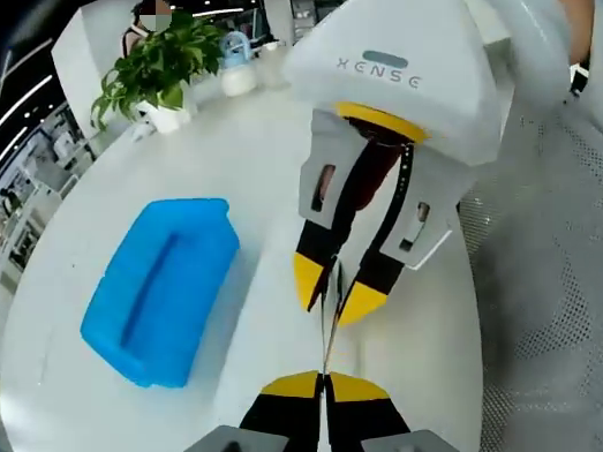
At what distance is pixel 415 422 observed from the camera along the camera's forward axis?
112 mm

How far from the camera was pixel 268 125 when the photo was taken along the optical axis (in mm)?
437

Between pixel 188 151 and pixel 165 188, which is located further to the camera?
pixel 188 151

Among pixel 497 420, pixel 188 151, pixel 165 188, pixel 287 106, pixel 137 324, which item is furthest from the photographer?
pixel 287 106

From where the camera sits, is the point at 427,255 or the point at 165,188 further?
the point at 165,188

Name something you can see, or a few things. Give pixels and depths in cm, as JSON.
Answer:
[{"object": "tweezers", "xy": [329, 319], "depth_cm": 17.9}]

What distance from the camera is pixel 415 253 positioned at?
4.73 inches

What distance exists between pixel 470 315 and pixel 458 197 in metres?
0.120

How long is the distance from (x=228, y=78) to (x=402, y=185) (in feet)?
2.273

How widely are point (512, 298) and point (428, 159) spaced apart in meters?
0.163

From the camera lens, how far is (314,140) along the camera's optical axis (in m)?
0.125

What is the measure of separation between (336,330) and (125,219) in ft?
1.265

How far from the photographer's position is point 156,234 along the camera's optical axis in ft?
0.824

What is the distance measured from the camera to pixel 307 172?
136 millimetres

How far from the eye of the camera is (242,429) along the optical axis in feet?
0.165

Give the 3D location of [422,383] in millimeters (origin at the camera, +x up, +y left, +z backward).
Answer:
(-110, -84, -130)

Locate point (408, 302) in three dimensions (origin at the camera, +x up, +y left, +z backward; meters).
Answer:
(-0.061, -0.085, -0.175)

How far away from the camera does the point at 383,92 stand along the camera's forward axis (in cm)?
4.5
